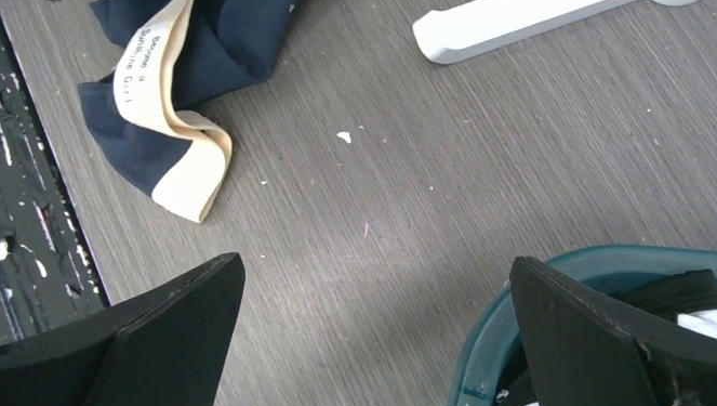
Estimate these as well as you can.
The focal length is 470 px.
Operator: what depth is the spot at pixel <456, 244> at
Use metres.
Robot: 0.299
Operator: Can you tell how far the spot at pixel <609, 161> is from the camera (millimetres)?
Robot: 296
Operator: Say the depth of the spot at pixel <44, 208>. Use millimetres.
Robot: 337
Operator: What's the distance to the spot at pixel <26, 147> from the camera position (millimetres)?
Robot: 345
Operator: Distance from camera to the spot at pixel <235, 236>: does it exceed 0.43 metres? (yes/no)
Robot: no
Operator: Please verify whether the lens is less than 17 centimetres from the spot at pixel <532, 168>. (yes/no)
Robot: no
